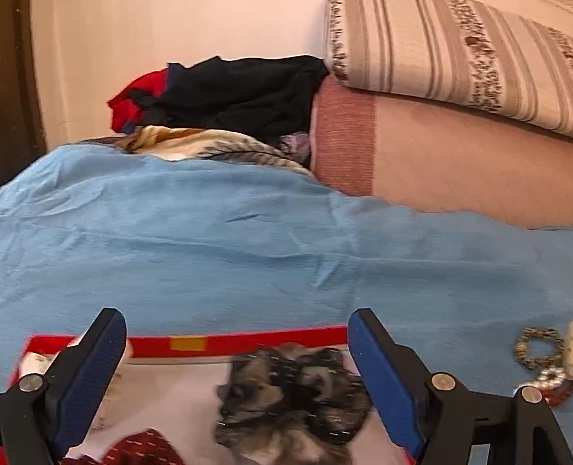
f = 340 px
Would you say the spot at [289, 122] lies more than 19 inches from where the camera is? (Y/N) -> Y
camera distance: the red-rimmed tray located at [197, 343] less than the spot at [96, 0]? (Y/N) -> Y
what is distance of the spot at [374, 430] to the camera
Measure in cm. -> 20.3 centimeters
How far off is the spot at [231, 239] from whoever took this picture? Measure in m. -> 0.399 meters
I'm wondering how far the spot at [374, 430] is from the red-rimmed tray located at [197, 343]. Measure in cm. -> 14.4 centimeters
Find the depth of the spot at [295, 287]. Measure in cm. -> 33.6 centimeters
